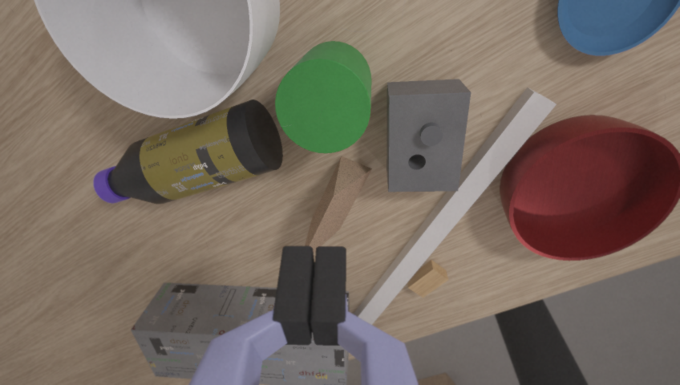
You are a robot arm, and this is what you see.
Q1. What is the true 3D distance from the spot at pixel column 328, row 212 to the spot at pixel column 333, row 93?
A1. 9 centimetres

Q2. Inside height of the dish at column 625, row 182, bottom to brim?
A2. 3 centimetres

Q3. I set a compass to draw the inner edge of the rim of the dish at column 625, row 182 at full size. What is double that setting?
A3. 11 centimetres

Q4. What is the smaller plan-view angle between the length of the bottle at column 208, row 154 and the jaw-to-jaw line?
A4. 20 degrees

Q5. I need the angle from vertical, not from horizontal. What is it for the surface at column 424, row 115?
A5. 90 degrees

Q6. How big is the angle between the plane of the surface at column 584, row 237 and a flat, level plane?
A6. 84 degrees

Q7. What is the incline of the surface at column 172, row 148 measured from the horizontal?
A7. 40 degrees

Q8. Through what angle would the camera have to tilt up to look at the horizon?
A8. 58 degrees

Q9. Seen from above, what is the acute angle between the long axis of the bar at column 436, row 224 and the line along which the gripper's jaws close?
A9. 65 degrees

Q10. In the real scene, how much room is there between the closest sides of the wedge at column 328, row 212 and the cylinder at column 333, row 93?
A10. 3 centimetres

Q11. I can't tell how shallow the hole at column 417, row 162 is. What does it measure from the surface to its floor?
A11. 2 centimetres

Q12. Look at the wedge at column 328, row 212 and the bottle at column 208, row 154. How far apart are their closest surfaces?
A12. 4 centimetres

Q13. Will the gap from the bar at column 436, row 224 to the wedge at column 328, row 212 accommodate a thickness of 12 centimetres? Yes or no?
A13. No

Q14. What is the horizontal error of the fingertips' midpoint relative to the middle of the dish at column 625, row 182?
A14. 19 centimetres

